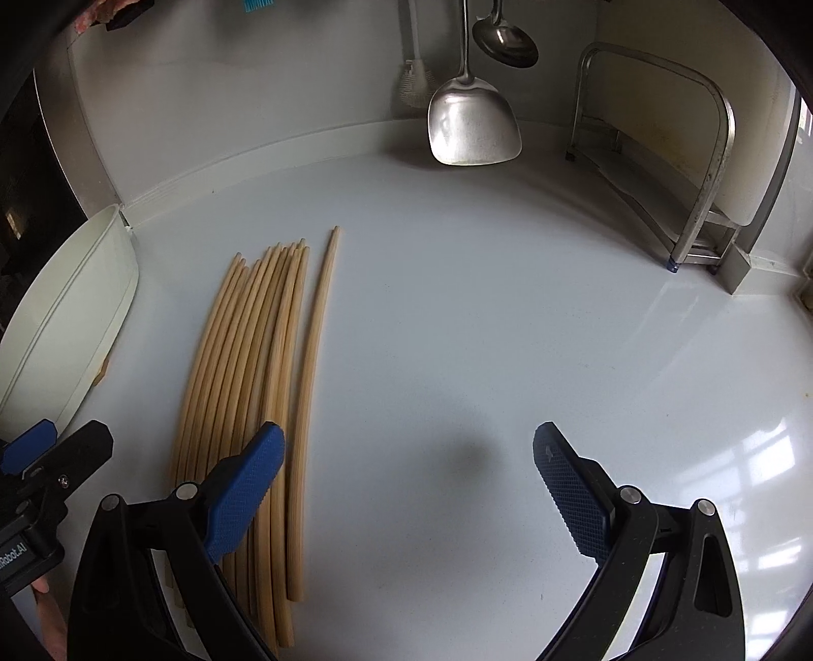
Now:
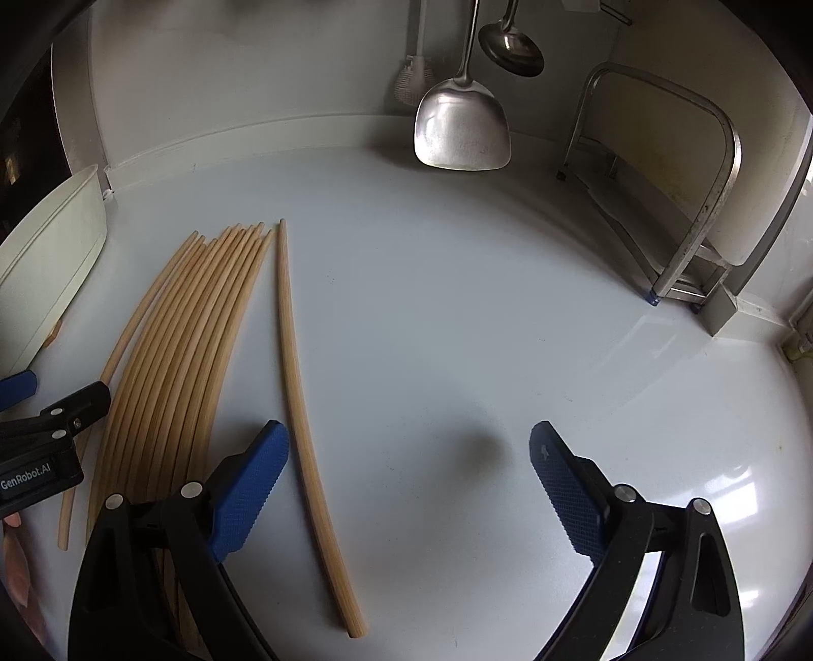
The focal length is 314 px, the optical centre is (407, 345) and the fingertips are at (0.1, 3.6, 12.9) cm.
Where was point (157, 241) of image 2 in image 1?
[197, 268]
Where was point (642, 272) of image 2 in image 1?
[659, 242]
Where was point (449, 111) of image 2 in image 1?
[458, 110]
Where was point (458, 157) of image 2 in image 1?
[473, 153]
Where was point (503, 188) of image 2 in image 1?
[519, 177]
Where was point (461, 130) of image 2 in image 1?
[472, 126]
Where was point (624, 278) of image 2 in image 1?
[643, 249]
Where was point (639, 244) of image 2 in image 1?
[653, 215]
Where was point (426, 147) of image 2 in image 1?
[442, 147]
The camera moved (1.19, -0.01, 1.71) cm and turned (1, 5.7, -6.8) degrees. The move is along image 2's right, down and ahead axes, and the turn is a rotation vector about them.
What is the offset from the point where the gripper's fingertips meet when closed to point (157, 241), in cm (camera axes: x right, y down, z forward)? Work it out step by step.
Same point in image 1: (197, 268)
Lens distortion: too large to triangulate
Estimated depth ≈ 19.3 cm
Right of the camera ≈ -21.4 cm
Down from the camera ≈ -8.9 cm
Offset = (right, down, depth) − fingertips = (-21.4, -8.9, 19.3) − (0.1, 3.6, 12.9) = (-21.5, -12.5, 6.4) cm
Between the fingers? no
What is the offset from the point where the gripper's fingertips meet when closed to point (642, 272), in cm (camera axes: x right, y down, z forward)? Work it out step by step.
Same point in image 1: (659, 242)
Lens distortion: too large to triangulate
Estimated depth ≈ 21.7 cm
Right of the camera ≈ 21.0 cm
Down from the camera ≈ -6.6 cm
Offset = (right, down, depth) − fingertips = (21.0, -6.6, 21.7) − (0.1, 3.6, 12.9) = (20.9, -10.2, 8.8) cm
Between the fingers? no
